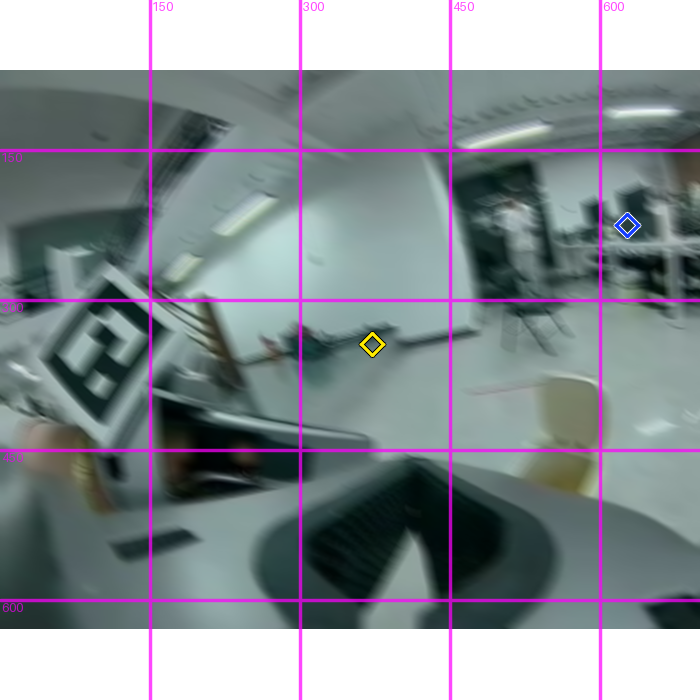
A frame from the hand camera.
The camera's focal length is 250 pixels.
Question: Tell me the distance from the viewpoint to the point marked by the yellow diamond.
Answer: Maybe 9.5 feet.

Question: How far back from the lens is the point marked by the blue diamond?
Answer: Roughly 4.1 feet from the viewpoint.

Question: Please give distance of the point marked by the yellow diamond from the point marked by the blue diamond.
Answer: That's roughly 10.0 feet.

